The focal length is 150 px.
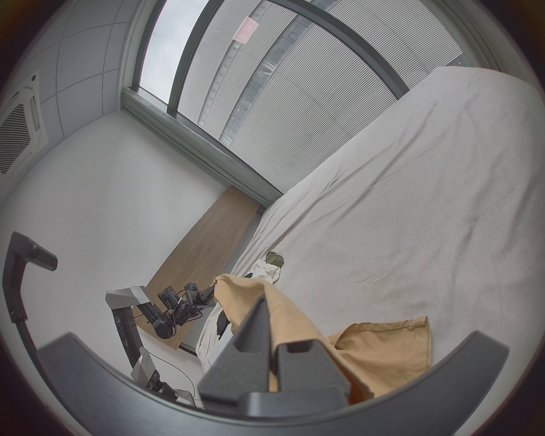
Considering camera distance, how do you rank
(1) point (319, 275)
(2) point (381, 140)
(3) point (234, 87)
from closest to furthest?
1. (1) point (319, 275)
2. (2) point (381, 140)
3. (3) point (234, 87)

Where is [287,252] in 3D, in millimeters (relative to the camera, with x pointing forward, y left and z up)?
(643, -69, -150)

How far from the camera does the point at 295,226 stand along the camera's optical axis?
74.3 centimetres

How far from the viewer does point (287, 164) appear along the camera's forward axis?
134.7 centimetres

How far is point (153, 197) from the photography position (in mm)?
1085

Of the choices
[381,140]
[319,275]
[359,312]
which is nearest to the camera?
[359,312]

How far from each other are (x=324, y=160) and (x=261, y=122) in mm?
644

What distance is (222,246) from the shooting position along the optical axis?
119.5 centimetres

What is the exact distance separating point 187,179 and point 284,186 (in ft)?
3.357

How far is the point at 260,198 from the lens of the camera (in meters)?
1.561

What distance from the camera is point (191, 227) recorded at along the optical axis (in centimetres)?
118.8

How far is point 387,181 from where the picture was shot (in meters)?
0.375

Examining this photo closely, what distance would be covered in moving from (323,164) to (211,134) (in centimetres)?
121.6

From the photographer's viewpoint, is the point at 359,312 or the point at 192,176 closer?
the point at 359,312

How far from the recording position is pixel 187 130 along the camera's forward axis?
1.227 m

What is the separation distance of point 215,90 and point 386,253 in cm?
167.6

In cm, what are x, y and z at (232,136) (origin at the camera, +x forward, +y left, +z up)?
(133.3, 40.1, 83.1)

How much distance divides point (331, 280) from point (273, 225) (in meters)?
0.725

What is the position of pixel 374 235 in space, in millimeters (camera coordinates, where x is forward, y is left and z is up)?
(316, -255, -42)

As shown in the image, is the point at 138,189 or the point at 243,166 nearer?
the point at 138,189

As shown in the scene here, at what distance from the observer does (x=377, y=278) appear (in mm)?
247

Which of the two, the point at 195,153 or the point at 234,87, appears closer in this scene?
the point at 234,87

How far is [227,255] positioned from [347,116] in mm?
1458
